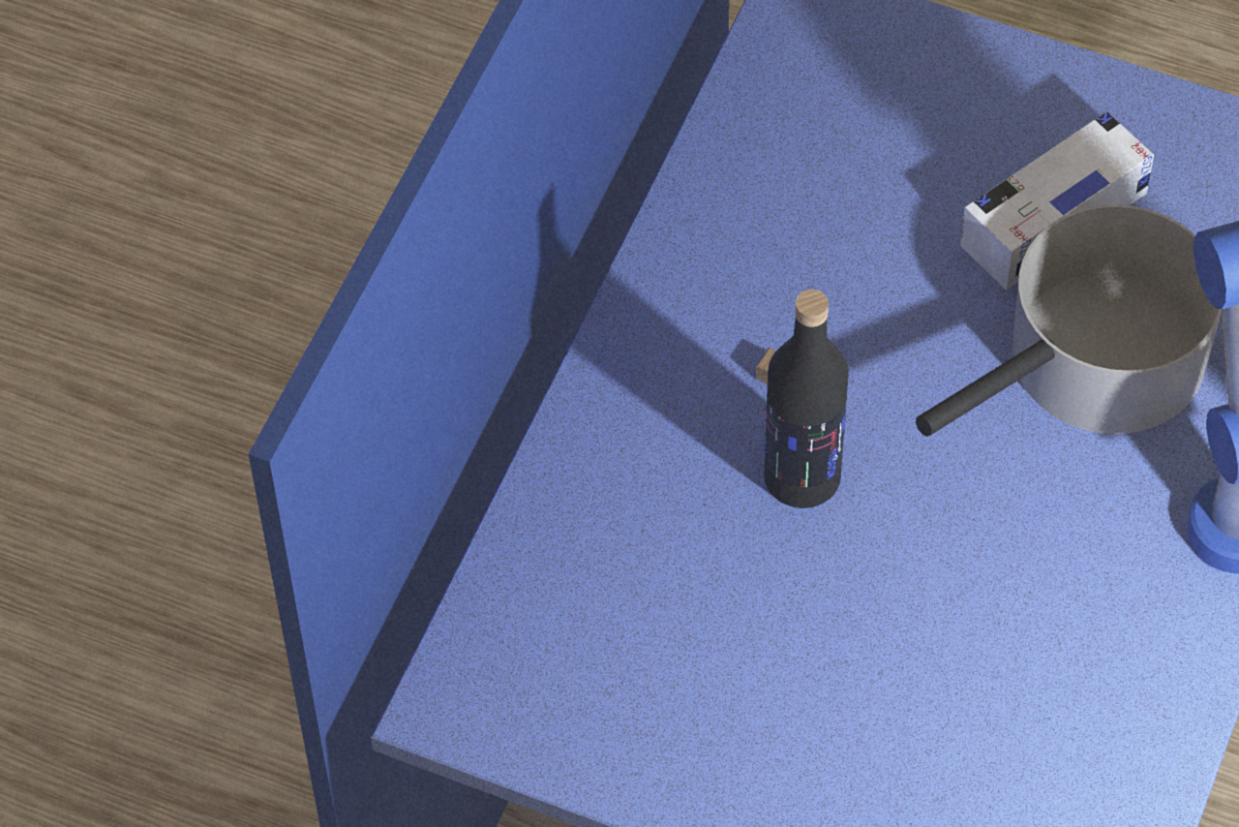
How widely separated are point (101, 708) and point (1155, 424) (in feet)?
4.754

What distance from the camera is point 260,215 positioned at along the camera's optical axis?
15.490 feet

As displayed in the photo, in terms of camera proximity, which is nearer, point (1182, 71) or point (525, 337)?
point (525, 337)

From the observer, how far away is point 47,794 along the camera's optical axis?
4.266m

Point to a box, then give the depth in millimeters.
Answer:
(1054, 194), 3606 millimeters

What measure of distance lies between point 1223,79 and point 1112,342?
1330 millimetres

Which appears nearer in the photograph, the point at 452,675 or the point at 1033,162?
the point at 452,675

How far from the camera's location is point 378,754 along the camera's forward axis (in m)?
3.612

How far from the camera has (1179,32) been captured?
4.865m

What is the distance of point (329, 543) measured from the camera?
320.7 centimetres

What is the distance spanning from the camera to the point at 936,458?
138.57 inches

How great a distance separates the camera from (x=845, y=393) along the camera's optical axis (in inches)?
132.34

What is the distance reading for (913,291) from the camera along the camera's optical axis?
3.627 metres

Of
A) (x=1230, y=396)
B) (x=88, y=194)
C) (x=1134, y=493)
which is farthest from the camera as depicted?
(x=88, y=194)

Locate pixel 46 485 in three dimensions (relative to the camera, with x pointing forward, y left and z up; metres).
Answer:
(4.500, 0.723, -0.091)

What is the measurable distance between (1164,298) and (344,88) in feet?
5.136

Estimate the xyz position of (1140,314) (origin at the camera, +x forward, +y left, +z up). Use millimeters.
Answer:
(3604, -527, 100)

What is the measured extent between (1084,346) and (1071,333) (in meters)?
0.020
